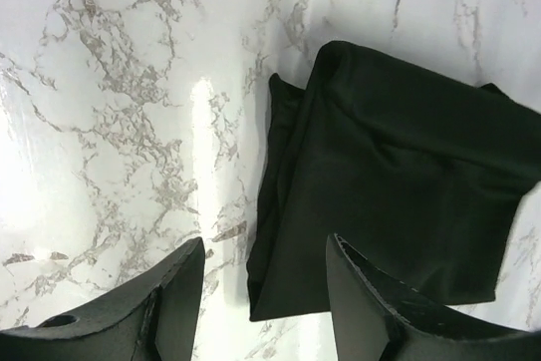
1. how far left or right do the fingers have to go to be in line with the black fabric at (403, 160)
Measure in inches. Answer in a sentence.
Seen from the wrist camera, the black fabric at (403, 160) is offset from the fingertips by 3.8in right.
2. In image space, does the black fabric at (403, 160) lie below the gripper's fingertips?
No.
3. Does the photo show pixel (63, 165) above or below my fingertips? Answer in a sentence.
In the photo, pixel (63, 165) is above the fingertips.
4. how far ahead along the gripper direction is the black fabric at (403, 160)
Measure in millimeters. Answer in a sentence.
Ignoring sideways offset, the black fabric at (403, 160) is ahead of the fingertips along the tool axis by 114mm.
